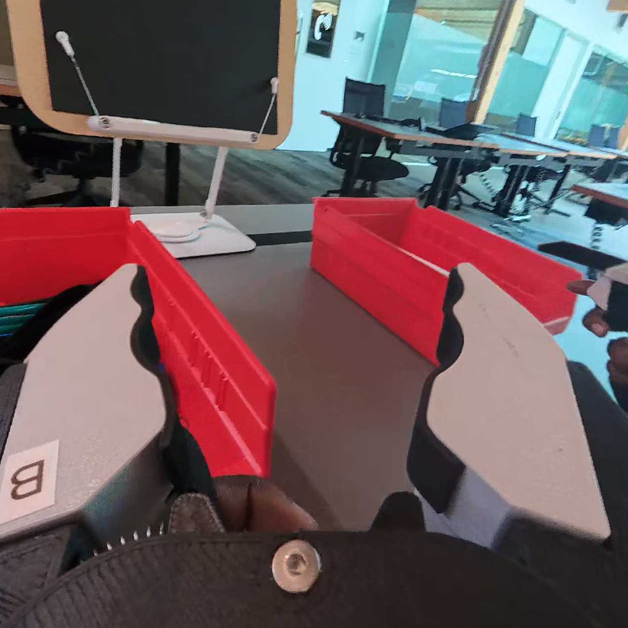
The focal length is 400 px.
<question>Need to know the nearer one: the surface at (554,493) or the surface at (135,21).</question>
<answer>surface at (554,493)</answer>
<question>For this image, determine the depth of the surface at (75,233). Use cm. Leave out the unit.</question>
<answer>36.3</answer>
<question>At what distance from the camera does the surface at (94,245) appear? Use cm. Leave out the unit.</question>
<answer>37.7</answer>
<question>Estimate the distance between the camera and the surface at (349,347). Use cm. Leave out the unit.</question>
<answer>44.1</answer>
